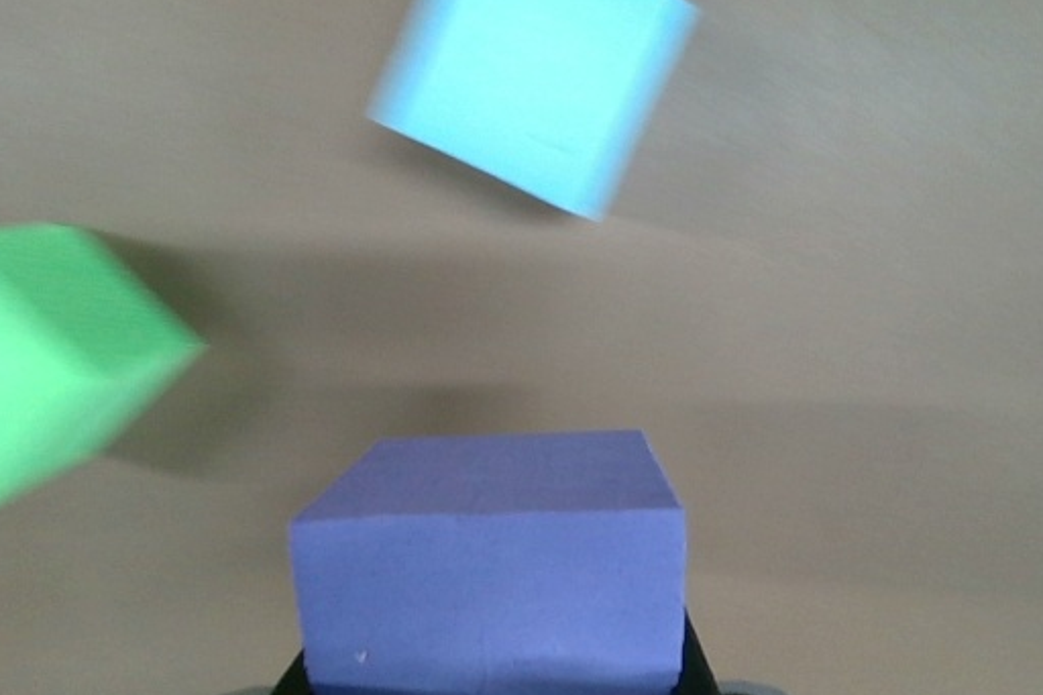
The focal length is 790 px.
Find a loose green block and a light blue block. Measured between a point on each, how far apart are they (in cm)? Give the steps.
Loose green block: at (25, 357), depth ≈ 22.7 cm
Light blue block: at (530, 51), depth ≈ 20.5 cm
Difference across the image ≈ 16.8 cm
Depth difference = 22.7 − 20.5 = 2.2 cm
Total distance = √(difference across the image² + depth difference²) = √(16.8² + 2.2²) = 16.9 cm
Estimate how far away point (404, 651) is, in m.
0.117
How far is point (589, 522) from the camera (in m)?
0.115
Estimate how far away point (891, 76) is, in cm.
25.9
